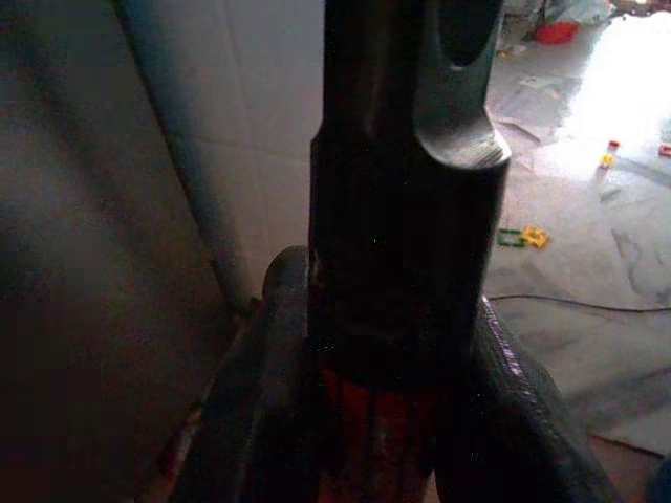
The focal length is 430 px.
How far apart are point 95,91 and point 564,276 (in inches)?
43.68

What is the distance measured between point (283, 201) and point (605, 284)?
87.5 cm

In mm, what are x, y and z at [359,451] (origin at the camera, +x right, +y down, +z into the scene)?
(3, 32, 69)

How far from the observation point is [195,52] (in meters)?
0.612

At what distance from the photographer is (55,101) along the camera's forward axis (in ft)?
1.569

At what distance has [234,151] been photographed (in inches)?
28.05

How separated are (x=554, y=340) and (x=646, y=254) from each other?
1.465 feet

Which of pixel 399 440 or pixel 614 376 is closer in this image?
pixel 399 440

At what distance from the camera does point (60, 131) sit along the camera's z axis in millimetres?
490

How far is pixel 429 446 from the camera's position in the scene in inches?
2.75

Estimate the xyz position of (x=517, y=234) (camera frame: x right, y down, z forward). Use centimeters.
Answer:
(52.9, -5.7, 126.0)

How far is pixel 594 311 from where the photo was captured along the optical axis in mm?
1035

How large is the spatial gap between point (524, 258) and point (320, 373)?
48.70 inches

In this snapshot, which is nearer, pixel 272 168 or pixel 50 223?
pixel 50 223

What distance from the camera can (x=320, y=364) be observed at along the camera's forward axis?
6.5 centimetres

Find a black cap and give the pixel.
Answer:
(404, 240)

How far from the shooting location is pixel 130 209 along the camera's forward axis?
0.607 meters

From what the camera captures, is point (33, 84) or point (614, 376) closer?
point (33, 84)
